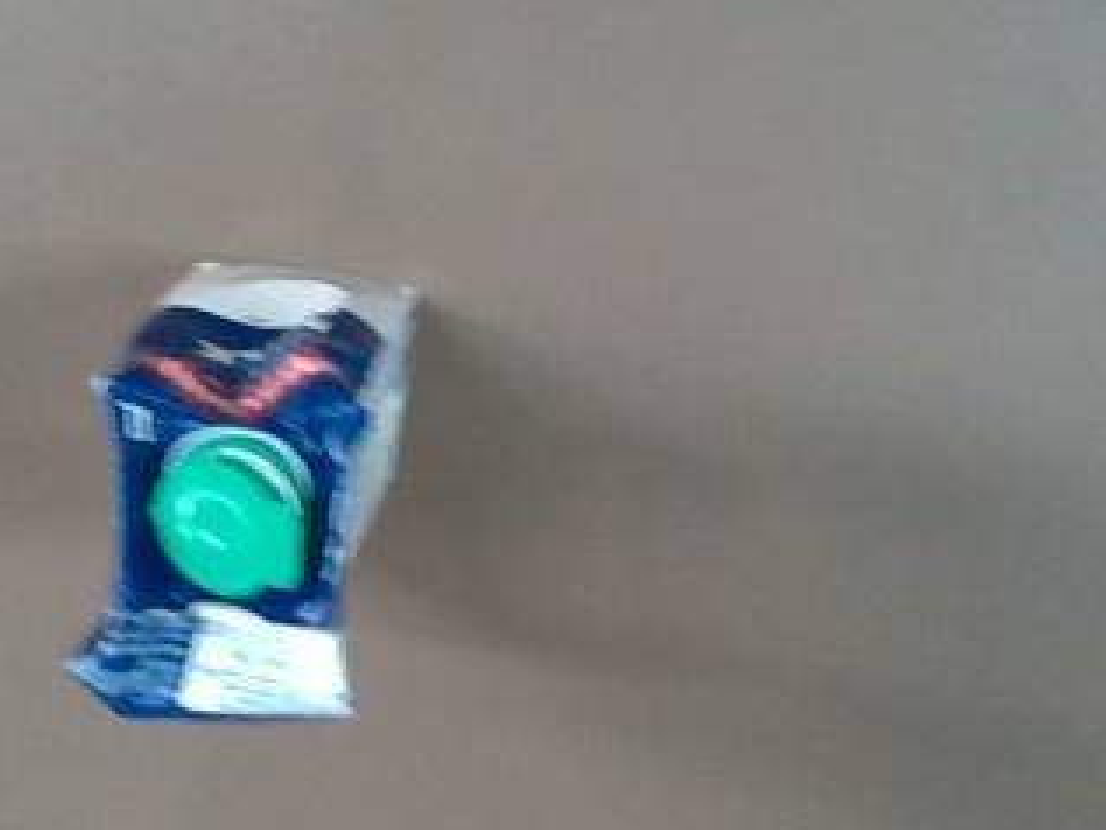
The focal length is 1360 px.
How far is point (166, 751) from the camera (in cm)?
51.6
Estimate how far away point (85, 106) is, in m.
0.454
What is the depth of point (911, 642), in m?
0.490
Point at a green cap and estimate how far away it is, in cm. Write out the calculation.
Location: (229, 506)
Endpoints: (229, 432), (229, 597)
Apparent size = 597 - 432 = 165 px
Real size: about 3.5 cm
Depth = focal length * real size / apparent size = 1360 * 3.5 / 165 = 28.8 cm
